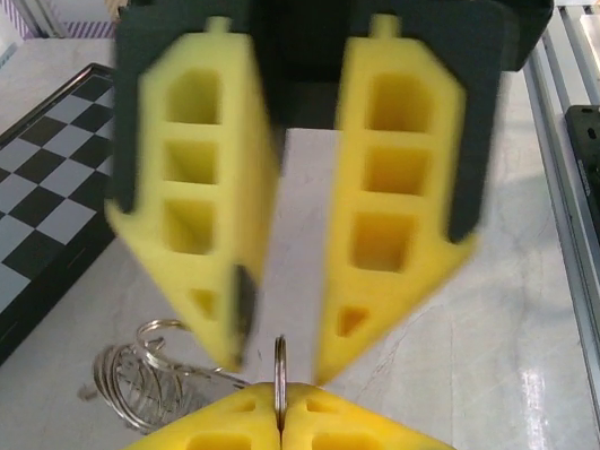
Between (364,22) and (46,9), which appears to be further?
(46,9)

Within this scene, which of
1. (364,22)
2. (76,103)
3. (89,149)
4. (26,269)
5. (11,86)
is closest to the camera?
(364,22)

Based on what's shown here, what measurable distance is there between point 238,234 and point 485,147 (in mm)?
45

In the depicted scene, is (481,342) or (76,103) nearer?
(481,342)

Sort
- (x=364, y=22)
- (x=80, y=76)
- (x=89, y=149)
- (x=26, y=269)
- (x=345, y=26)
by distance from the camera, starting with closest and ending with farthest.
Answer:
(x=364, y=22), (x=345, y=26), (x=26, y=269), (x=89, y=149), (x=80, y=76)

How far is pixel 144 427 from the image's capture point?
0.309 metres

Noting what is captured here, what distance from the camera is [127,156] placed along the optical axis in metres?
0.083

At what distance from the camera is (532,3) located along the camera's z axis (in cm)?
10.8

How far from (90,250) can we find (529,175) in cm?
41.9

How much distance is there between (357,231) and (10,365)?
381 millimetres

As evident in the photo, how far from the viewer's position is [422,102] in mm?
80

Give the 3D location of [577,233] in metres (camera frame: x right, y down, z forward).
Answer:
(0.239, 0.008, 0.390)

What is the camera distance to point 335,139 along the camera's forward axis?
0.485 m

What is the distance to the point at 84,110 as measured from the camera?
19.01 inches

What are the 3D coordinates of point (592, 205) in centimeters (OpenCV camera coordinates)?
(25.7, -1.7, 40.0)

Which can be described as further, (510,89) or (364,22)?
(510,89)

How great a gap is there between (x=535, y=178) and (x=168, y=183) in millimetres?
432

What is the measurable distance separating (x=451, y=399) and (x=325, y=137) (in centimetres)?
29.0

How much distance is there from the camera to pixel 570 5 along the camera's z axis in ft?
1.989

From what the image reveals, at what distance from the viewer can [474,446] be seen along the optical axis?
293mm

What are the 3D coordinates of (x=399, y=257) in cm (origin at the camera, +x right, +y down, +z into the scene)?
(2.0, 0.6, 8.9)

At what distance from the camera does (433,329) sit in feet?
1.134

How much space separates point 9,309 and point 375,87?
36.5cm
